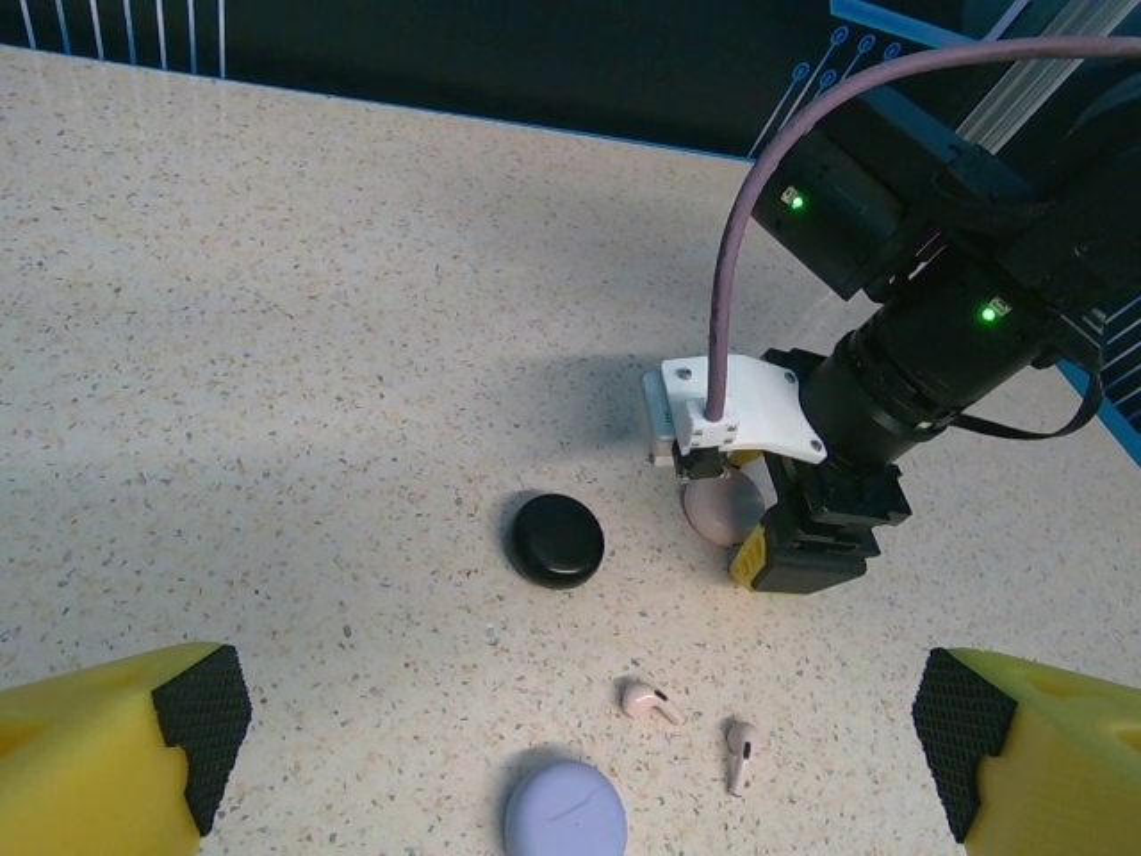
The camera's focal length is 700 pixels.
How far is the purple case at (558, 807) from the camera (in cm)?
28.4
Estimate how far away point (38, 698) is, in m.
0.071
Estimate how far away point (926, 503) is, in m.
0.489
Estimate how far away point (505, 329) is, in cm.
43.9
